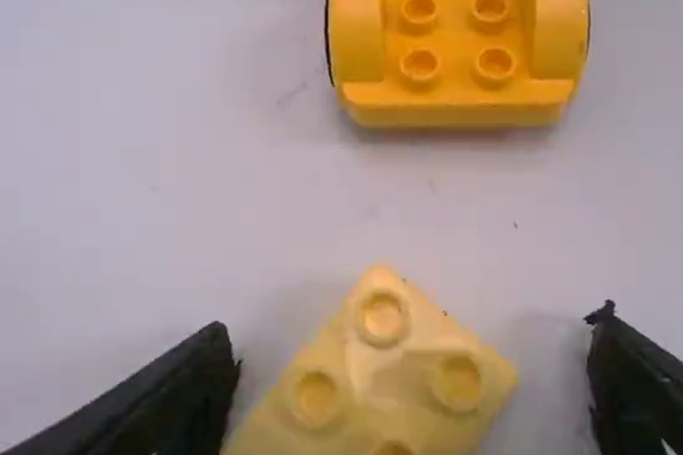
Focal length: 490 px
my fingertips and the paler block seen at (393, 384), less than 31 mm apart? yes
